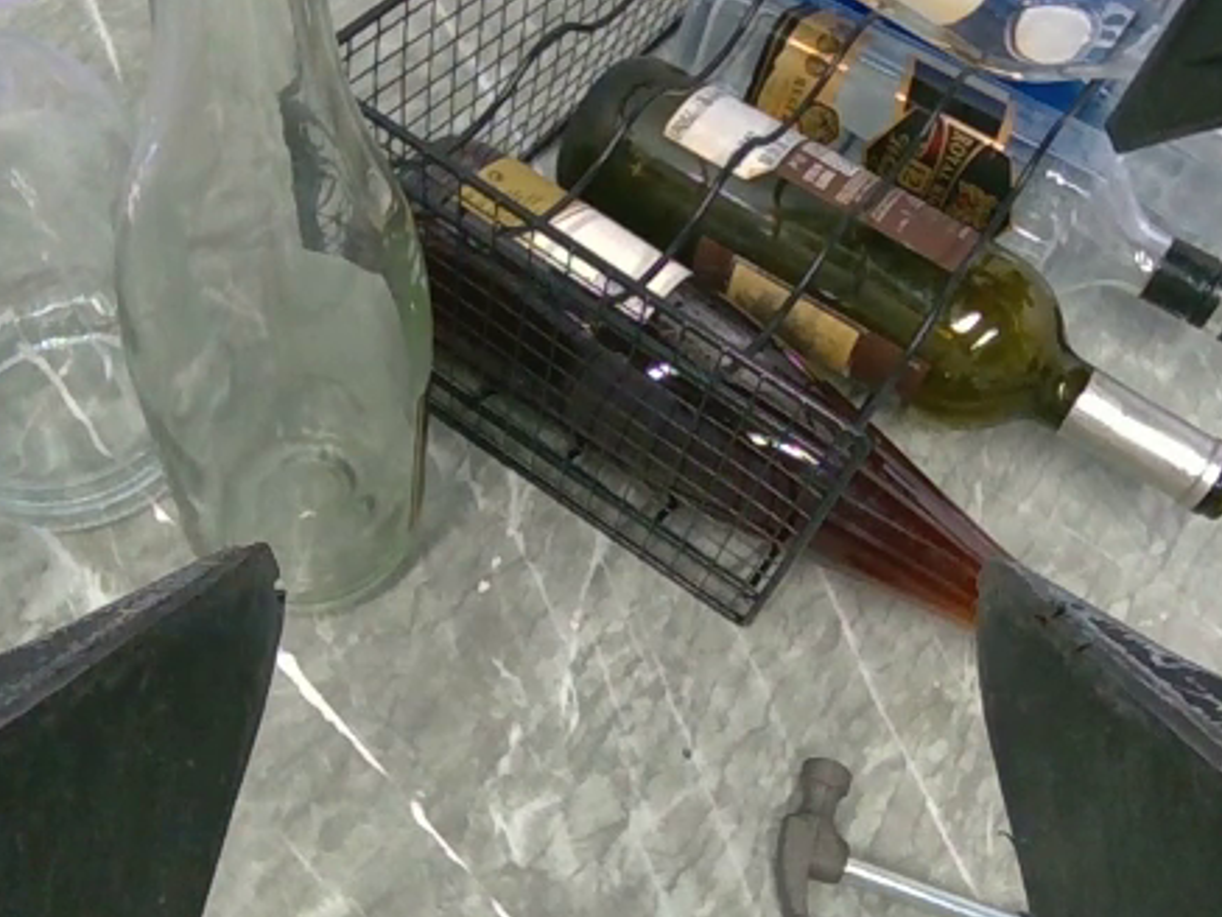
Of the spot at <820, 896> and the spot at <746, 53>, the spot at <820, 896> is lower.
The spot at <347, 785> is 0 millimeters above the table.
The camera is 413 millimeters above the table.
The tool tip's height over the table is 277 millimeters.
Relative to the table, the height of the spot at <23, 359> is 88 millimeters.
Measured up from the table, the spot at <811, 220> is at 76 millimeters.
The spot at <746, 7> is 69 millimeters above the table.
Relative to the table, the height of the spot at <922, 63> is 85 millimeters.
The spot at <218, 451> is 108 millimeters above the table.
